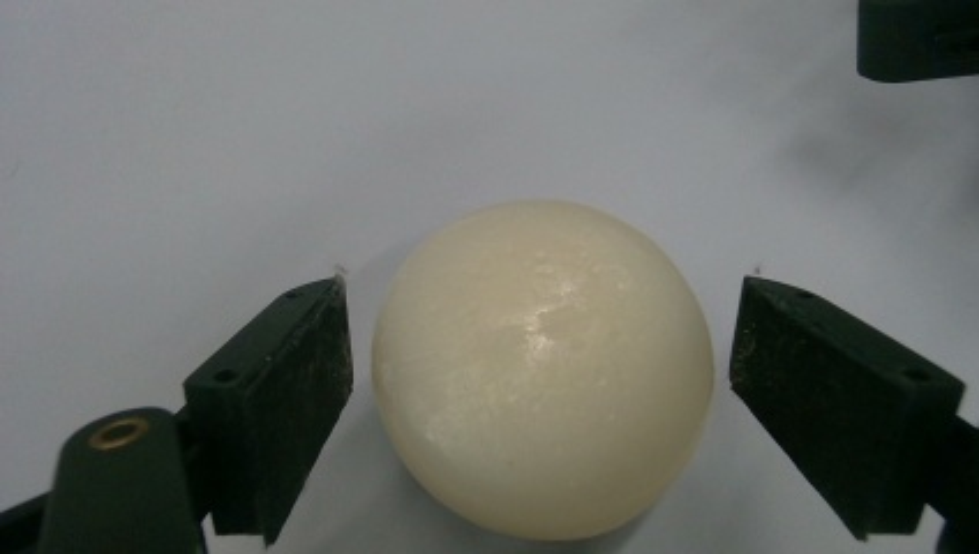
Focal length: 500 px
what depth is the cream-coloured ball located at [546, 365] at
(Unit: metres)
It's 0.088m away.

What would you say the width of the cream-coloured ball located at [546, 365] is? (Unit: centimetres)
Around 6.3cm across.

